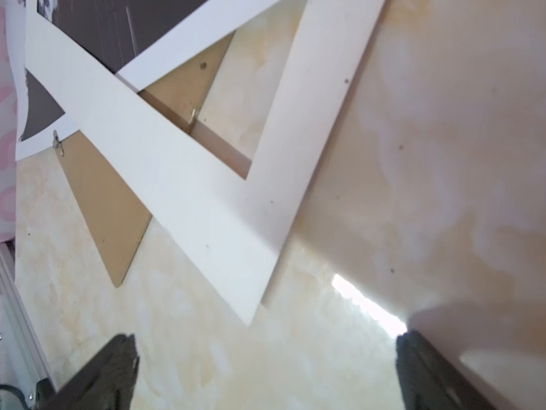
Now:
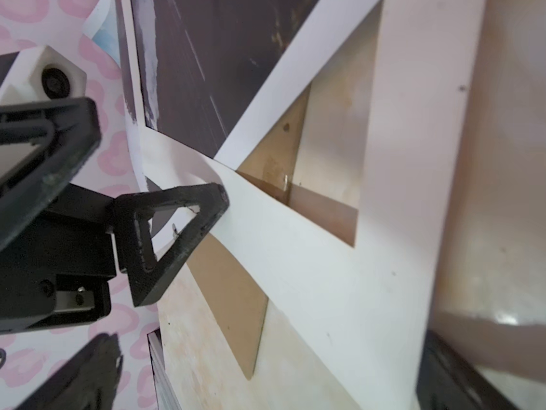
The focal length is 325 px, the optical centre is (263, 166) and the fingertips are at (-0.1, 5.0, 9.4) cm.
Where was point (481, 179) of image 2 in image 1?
[339, 147]
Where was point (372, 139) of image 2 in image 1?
[278, 99]
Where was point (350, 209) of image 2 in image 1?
[242, 150]
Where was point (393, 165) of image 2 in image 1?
[289, 123]
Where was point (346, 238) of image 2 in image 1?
[240, 172]
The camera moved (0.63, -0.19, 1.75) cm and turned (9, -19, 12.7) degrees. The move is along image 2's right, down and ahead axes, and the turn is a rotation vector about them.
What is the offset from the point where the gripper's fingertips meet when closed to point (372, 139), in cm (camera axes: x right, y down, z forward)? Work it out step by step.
Same point in image 1: (278, 99)
Lens distortion: small
With the camera's turn undone = (278, 99) rotated by (-9, 19, -12.7) degrees = (379, 134)
Shift in x = 379 - 372 = 7 px, too small to triangulate
Estimated depth ≈ 10.0 cm
Right of the camera = (x - centre x) · depth / focal length = (372 - 263) · 10.0 / 325 = 3.4 cm
Down from the camera = (y - centre y) · depth / focal length = (139 - 166) · 10.0 / 325 = -0.8 cm
From the fingertips = (right, down, depth) - fingertips = (3.4, -0.8, 10.0) - (-0.1, 5.0, 9.4) = (3.5, -5.8, 0.6) cm
Between the fingers? no
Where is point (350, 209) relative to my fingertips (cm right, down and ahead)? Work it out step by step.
Same point in image 1: (242, 150)
Lens distortion: small, but non-square pixels can throw off triangulation
Estimated depth ≈ 11.2 cm
Right of the camera = (x - centre x) · depth / focal length = (350 - 263) · 11.2 / 325 = 3.0 cm
Down from the camera = (y - centre y) · depth / focal length = (209 - 166) · 11.2 / 325 = 1.5 cm
From the fingertips = (right, down, depth) - fingertips = (3.0, 1.5, 11.2) - (-0.1, 5.0, 9.4) = (3.1, -3.5, 1.8) cm
Between the fingers? no
